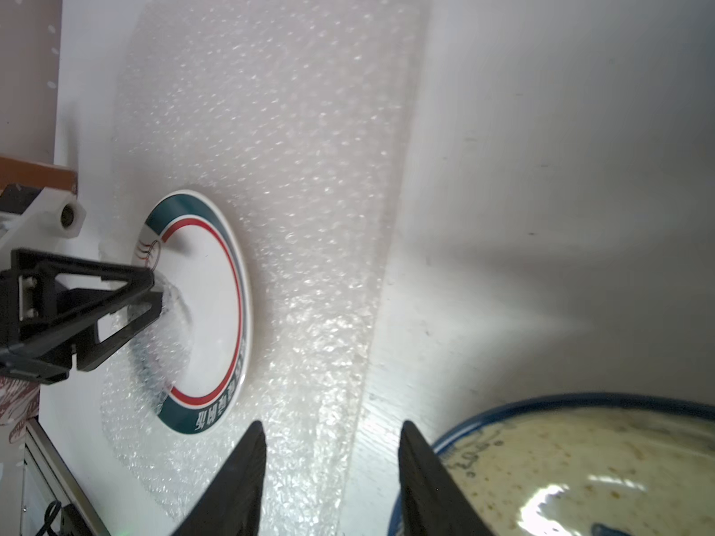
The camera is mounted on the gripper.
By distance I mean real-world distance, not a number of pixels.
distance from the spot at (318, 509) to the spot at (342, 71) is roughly 25 centimeters
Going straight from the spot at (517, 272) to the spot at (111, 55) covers 47 centimeters.
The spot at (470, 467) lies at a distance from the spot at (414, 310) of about 7 centimeters.
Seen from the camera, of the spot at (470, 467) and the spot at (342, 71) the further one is the spot at (342, 71).
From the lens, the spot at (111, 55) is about 32 centimeters away.
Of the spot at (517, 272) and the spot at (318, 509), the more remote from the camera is the spot at (318, 509).
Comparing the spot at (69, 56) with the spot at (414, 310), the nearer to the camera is the spot at (414, 310).
